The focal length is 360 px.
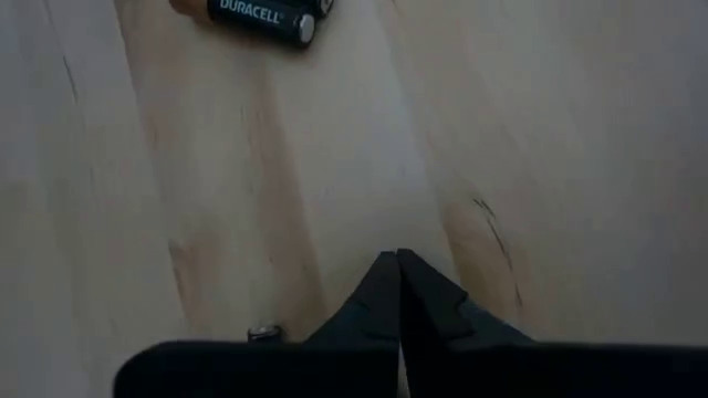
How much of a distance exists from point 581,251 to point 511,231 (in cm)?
1.8

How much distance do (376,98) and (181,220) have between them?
73mm

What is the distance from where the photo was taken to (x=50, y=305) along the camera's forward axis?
12.3 cm

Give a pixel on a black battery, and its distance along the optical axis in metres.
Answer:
(266, 18), 0.106 metres

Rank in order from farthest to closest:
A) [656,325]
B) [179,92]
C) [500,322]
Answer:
[179,92] → [656,325] → [500,322]

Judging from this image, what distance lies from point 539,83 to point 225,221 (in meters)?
0.100

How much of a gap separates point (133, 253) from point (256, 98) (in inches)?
2.57

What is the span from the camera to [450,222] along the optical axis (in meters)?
0.101

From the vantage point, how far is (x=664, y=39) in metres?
0.093

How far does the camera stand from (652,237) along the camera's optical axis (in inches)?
3.61

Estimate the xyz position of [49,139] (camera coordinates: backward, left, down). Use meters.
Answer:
(-0.126, 0.109, -0.022)

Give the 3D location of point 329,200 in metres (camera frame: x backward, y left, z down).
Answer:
(-0.107, 0.008, 0.000)

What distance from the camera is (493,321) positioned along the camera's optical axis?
6.4 cm

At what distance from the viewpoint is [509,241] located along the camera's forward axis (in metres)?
0.098

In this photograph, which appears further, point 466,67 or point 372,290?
point 466,67

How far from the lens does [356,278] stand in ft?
0.343

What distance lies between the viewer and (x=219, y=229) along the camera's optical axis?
11.3cm

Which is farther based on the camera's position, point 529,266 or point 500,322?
point 529,266
